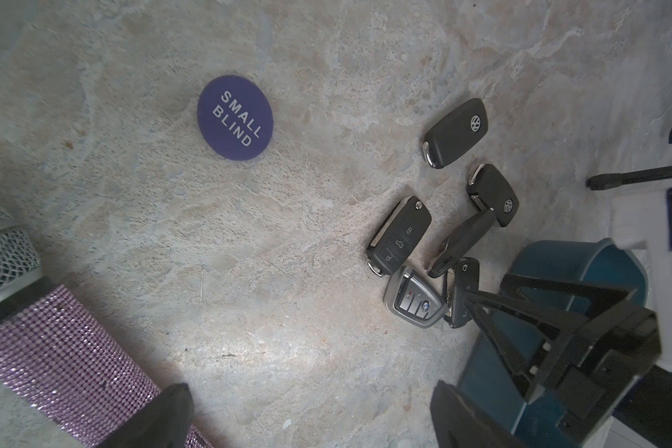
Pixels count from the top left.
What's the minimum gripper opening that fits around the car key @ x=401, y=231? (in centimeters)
Looks like 3.4 centimeters.
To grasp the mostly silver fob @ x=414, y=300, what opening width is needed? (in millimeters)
roughly 39 millimeters
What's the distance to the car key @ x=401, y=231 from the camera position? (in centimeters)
Depth: 21.4 centimeters.
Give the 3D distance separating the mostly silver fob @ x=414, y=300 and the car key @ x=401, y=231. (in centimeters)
6.5 centimeters
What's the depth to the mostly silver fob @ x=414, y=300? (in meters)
0.236 meters from the camera.
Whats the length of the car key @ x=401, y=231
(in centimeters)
About 6.7 centimeters.
